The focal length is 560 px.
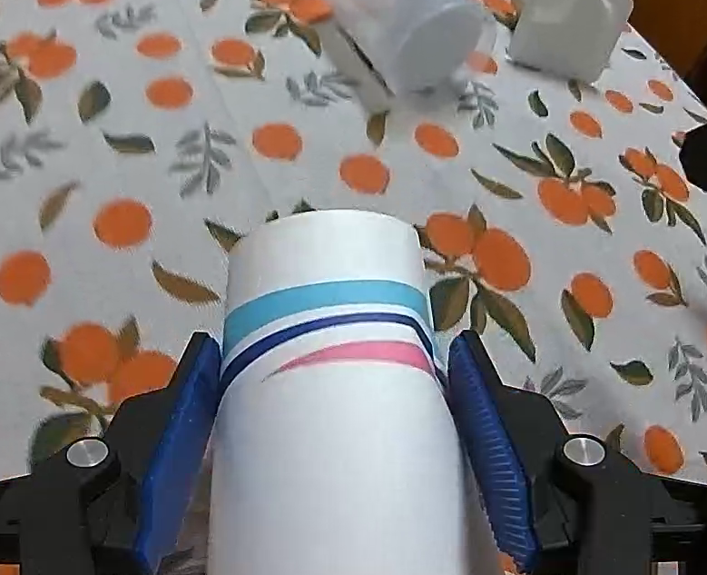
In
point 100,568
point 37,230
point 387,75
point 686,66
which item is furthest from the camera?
point 686,66

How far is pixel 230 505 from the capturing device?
0.313 ft

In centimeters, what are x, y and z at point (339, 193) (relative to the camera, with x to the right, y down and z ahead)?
(-0.5, -3.6, 21.4)

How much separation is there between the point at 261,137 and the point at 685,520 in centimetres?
20.0

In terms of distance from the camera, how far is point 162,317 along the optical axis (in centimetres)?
17.2

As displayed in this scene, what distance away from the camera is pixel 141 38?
23.7 cm

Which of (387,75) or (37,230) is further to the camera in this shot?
(387,75)

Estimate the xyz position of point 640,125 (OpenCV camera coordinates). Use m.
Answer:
(0.174, -0.092, 0.295)

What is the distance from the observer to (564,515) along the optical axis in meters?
0.073

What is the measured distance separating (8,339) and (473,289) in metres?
0.163

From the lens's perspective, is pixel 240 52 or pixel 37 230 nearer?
pixel 37 230

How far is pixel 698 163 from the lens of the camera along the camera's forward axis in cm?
13.7

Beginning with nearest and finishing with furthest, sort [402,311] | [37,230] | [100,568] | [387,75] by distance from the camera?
[100,568] → [402,311] → [37,230] → [387,75]

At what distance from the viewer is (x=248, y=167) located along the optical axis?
211 mm

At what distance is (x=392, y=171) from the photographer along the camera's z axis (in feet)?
0.745

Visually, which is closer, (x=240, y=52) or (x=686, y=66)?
(x=240, y=52)

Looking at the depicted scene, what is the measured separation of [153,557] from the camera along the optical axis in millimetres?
70

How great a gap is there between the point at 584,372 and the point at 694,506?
0.127 metres

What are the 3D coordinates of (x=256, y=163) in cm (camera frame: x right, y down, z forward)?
(-3.8, -4.8, 21.3)

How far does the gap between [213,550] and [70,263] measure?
0.119 m

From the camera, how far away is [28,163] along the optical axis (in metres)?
0.187

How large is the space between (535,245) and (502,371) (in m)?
0.062

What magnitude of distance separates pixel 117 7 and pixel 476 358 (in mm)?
255
